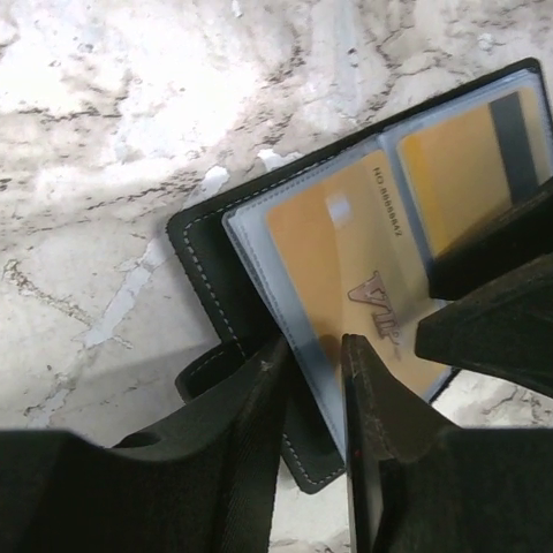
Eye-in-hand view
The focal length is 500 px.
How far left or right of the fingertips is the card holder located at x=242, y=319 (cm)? Roughly 2.2 centimetres to the left.
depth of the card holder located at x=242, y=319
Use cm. It's roughly 14.8 centimetres from the lens.
